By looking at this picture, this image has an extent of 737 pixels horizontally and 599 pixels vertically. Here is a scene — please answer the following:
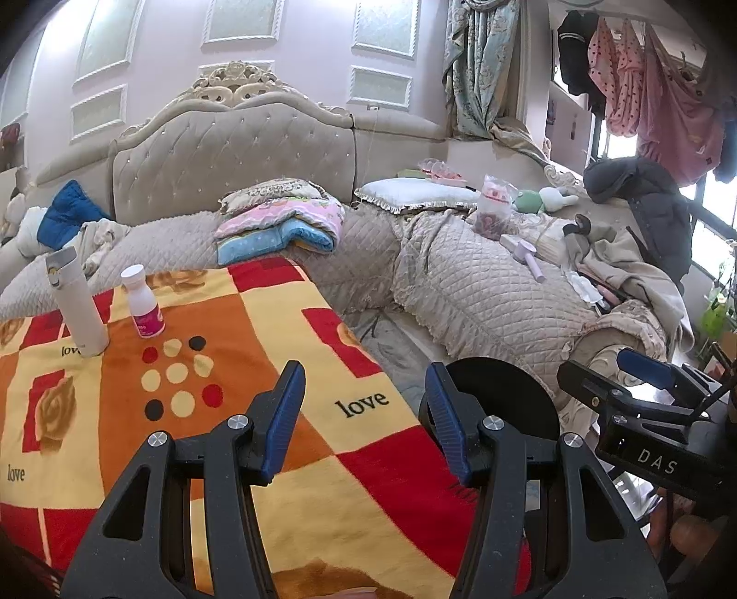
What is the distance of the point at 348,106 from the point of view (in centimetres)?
155.9

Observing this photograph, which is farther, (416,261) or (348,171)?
(348,171)

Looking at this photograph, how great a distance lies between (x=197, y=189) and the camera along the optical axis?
1226 millimetres

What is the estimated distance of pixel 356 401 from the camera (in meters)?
0.296

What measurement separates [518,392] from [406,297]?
84.8 centimetres

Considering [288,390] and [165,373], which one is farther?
[165,373]

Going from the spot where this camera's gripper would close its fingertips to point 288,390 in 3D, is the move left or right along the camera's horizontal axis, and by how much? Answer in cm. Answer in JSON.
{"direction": "left", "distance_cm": 2.8}

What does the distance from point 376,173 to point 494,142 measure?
801 millimetres

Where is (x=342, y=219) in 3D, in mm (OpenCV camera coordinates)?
(-89, -326, 1099)

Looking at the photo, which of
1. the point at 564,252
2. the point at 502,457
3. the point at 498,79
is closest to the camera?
the point at 502,457

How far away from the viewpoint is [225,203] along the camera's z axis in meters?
1.031

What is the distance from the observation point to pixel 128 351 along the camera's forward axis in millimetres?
305

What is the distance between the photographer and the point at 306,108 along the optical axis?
135.8cm

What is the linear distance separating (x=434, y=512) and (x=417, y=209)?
1308mm

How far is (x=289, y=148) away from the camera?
133.9 centimetres

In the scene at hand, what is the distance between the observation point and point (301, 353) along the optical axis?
350mm

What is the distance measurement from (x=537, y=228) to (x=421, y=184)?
28.65 inches

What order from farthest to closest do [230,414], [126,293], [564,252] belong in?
[564,252], [126,293], [230,414]

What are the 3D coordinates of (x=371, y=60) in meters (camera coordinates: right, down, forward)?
(0.052, -1.648, 1.425)

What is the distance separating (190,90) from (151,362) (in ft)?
5.435

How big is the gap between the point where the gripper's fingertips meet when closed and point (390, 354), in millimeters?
982

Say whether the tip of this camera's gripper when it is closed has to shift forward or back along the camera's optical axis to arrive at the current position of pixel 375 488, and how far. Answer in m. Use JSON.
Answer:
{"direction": "forward", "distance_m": 0.074}

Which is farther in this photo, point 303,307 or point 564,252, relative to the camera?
point 564,252

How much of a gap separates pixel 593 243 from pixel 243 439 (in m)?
1.267

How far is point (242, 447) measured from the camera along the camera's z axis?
0.070 meters

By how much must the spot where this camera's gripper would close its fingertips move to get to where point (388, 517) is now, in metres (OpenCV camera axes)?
(0.020, 0.140, 0.050)

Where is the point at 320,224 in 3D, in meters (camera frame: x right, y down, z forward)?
(-0.156, -0.274, 0.984)
